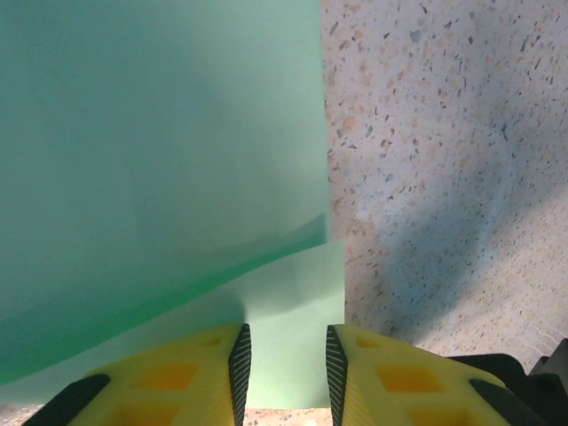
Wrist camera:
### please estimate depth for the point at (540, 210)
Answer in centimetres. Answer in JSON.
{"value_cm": 20.0}

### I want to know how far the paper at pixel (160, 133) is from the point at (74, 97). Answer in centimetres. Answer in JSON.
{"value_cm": 1.6}

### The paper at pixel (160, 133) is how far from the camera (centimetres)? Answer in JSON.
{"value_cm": 7.2}

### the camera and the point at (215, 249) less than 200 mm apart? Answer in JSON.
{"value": true}

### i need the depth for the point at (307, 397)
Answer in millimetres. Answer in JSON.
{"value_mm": 134}

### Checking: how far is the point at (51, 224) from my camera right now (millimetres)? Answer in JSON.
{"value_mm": 68}

